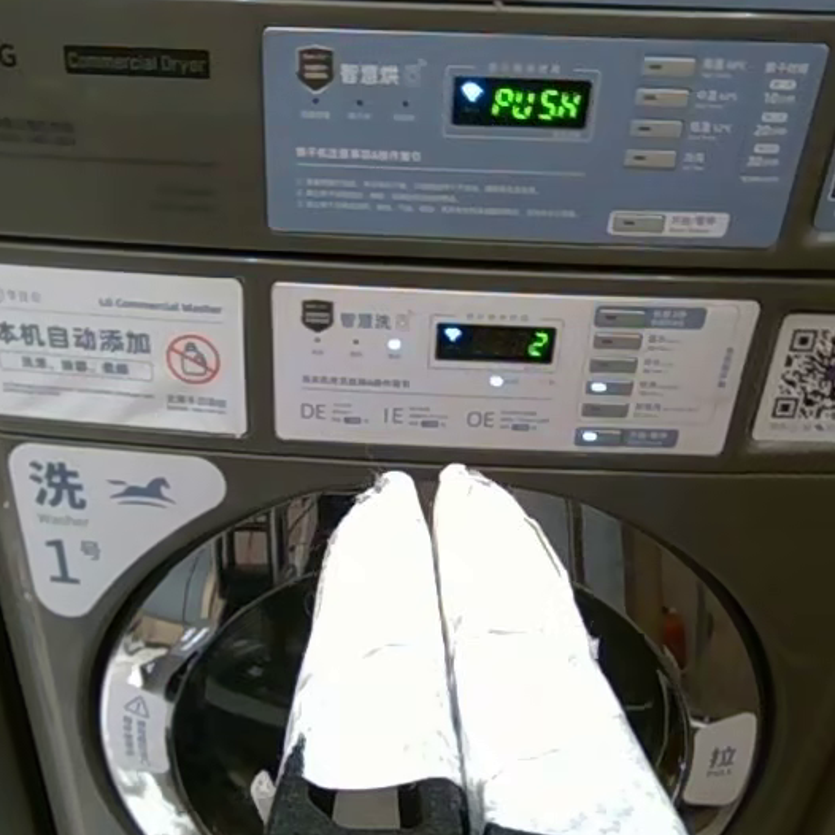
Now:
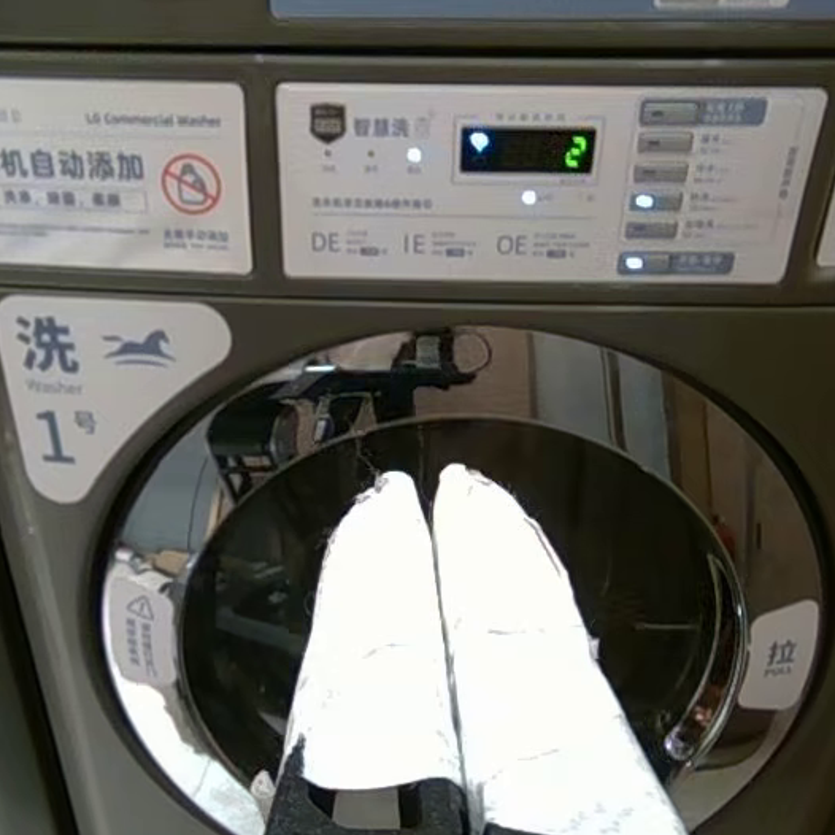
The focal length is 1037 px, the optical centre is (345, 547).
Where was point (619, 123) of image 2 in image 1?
[577, 323]
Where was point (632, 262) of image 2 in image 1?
[588, 436]
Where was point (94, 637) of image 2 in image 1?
[92, 729]
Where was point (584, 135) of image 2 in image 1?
[546, 332]
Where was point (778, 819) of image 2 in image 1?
out of view
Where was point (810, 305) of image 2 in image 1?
[747, 472]
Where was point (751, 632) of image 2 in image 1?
[695, 740]
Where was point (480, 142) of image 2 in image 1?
[453, 335]
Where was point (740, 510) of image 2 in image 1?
[685, 636]
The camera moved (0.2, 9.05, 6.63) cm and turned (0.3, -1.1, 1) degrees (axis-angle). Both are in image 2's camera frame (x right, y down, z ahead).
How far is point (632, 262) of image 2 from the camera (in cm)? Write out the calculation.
Match in image 1: (588, 436)
Lens distortion: small
With the camera's turn undone = (588, 436) rotated by (-0.3, 1.1, -1) degrees = (607, 437)
Shift in y = 437 - 262 = 175 px
Pixels from centre = 437 - 547 = -110 px
Depth = (focal length * move down - pixels from centre * move ahead) / shift = (1037 * 9.05 - (-110) * 6.63) / 175 = (9384.85 - (-729.3)) / 175 = 10114.15 / 175 = 57.8 cm
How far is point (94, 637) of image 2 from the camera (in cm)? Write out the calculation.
Match in image 1: (92, 729)
Lens distortion: small
With the camera's turn undone = (92, 729) rotated by (-0.3, 1.1, -1) degrees = (116, 738)
Shift in y = 738 - 637 = 101 px
Pixels from centre = 738 - 547 = 191 px
Depth = (focal length * move down - pixels from centre * move ahead) / shift = (1037 * 9.05 - 191 * 6.63) / 101 = (9384.85 - 1266.33) / 101 = 8118.52 / 101 = 80.4 cm
